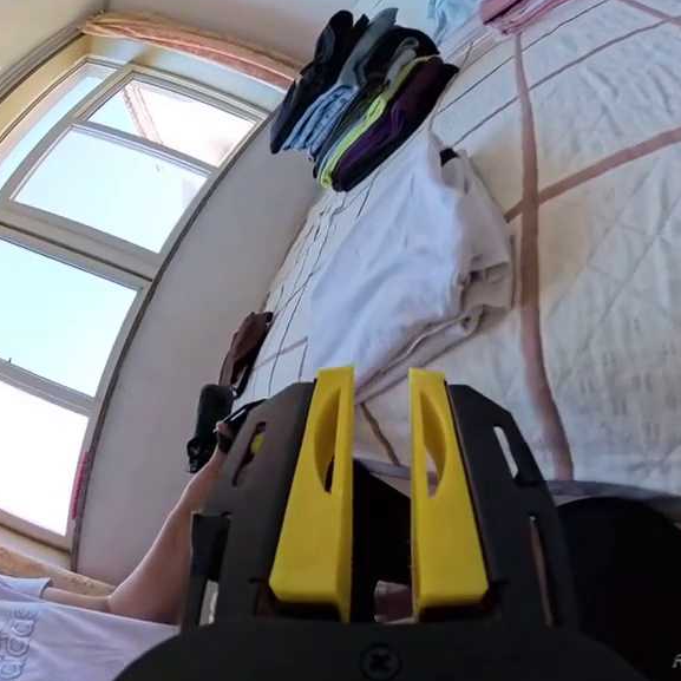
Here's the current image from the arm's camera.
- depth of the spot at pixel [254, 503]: 0.071 m
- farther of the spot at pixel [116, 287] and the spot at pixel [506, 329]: the spot at pixel [116, 287]
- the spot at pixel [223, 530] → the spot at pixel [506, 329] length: 0.175 m
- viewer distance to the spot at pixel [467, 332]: 0.204 m
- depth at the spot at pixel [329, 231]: 0.844 m
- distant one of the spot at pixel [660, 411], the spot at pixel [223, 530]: the spot at pixel [660, 411]
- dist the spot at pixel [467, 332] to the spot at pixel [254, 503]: 0.174 m
